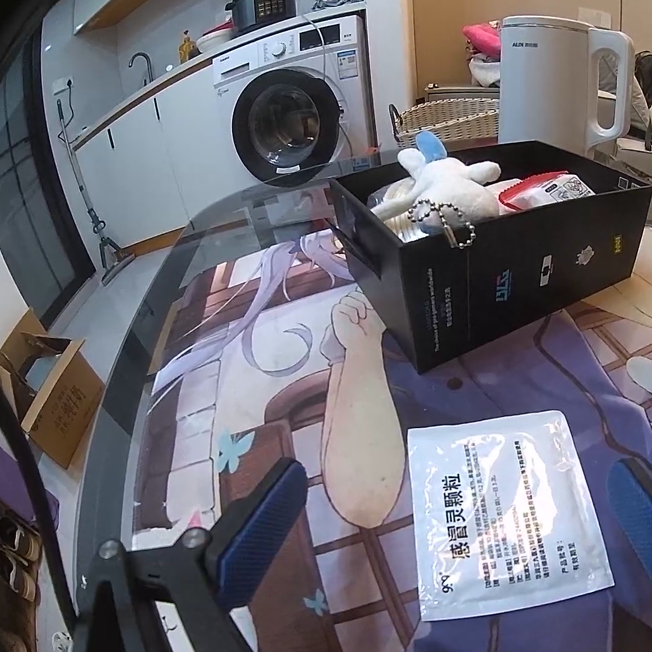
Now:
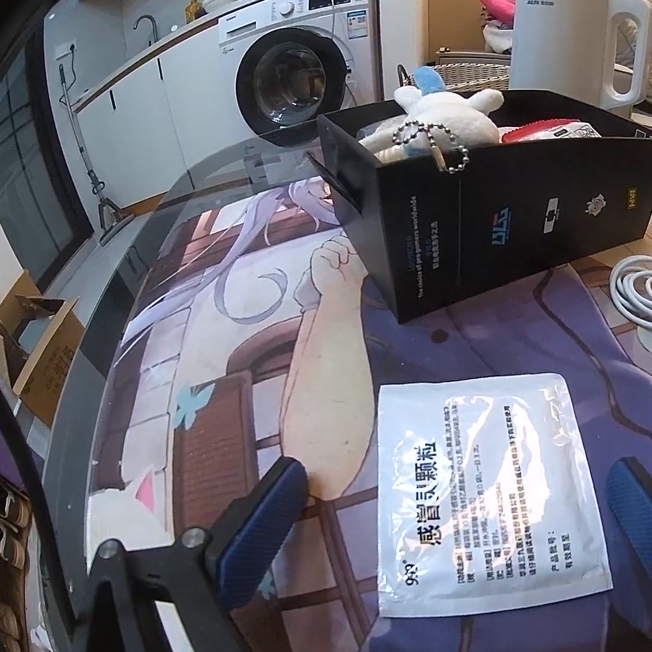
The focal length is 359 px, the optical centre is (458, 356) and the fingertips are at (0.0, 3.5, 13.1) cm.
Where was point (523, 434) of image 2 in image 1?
[532, 463]
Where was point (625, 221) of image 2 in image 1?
[613, 265]
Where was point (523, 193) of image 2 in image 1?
[521, 255]
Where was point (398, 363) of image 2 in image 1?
[421, 408]
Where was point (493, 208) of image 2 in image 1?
[496, 271]
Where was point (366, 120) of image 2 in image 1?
[375, 184]
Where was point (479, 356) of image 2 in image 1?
[490, 400]
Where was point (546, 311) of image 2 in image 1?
[546, 355]
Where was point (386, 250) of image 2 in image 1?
[407, 314]
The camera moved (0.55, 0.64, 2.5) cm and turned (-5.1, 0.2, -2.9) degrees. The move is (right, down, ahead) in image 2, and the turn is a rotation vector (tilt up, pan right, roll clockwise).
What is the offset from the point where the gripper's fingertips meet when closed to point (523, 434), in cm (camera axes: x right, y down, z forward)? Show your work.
Match in image 1: (532, 463)
Lens distortion: small
With the camera's turn undone = (532, 463) rotated by (5.1, -0.2, 2.9) degrees = (524, 432)
Disparity in y = 432 - 434 = -2 px, too small to triangulate
Depth by eye ≈ 12.1 cm
Right of the camera = (x - centre x) × depth / focal length = (523 - 458) × 12.1 / 359 = 2.2 cm
Down from the camera = (y - centre y) × depth / focal length = (434 - 356) × 12.1 / 359 = 2.6 cm
From the fingertips = (right, down, depth) - fingertips = (2.2, 2.6, 12.1) - (0.0, 3.5, 13.1) = (2.2, -0.9, -1.0) cm
Between the fingers? maybe
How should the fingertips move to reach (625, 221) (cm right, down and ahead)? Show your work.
Match in image 1: (613, 265)
Lens distortion: too large to triangulate
Depth by eye ≈ 19.0 cm
Right of the camera ≈ 10.1 cm
Down from the camera ≈ -8.2 cm
From the fingertips = (right, down, depth) - fingertips = (10.1, -8.2, 19.0) - (0.0, 3.5, 13.1) = (10.1, -11.7, 5.9) cm
Between the fingers? no
